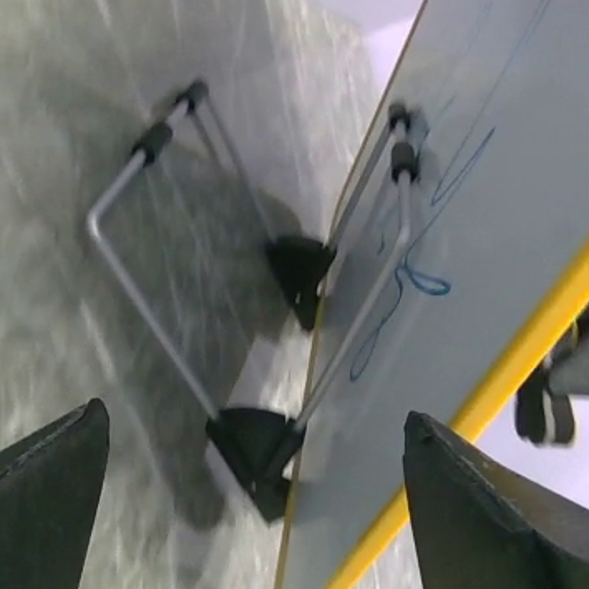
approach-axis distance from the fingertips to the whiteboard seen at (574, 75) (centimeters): 7
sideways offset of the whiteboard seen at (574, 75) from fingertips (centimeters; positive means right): 8
